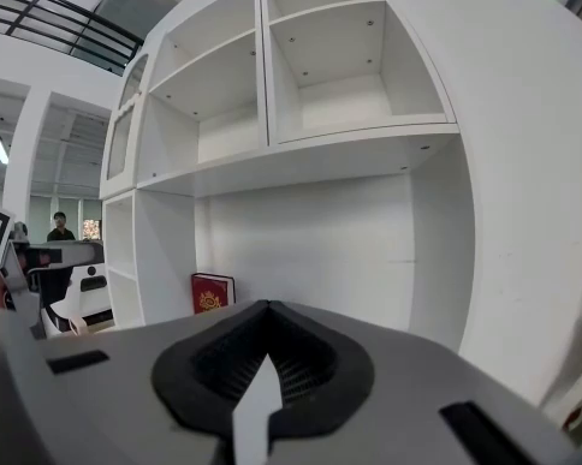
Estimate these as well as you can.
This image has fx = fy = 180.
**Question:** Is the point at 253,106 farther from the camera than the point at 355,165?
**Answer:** yes

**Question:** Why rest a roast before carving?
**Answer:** Resting lets the juices settle back into the meat so fewer run out when it is cut.

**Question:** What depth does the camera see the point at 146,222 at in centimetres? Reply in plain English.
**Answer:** The z-distance from the camera to the point at 146,222 is 41.4 centimeters.

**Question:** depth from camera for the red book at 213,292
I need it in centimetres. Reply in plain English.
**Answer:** From where the picture was taken, the red book at 213,292 is about 53.4 centimeters away.

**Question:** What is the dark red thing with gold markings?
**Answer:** A hardcover book

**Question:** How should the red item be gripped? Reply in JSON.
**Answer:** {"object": "red book", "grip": "pinch across the covers near the spine", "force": "gentle but firm", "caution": "keep it closed and avoid bending the pages"}

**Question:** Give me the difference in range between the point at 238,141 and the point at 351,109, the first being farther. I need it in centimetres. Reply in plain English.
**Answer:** The additional distance from the camera to the point at 238,141, beyond the point at 351,109, is 10.6 centimeters.

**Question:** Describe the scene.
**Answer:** A gripper faces a white shelving unit with mostly empty compartments. A red book with gold markings stands at the left of the large open space. In the background on the left, a person in dark clothing and some robotic equipment are visible.

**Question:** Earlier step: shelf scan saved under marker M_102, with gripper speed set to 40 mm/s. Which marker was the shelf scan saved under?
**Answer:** The shelf scan was saved under marker M_102.

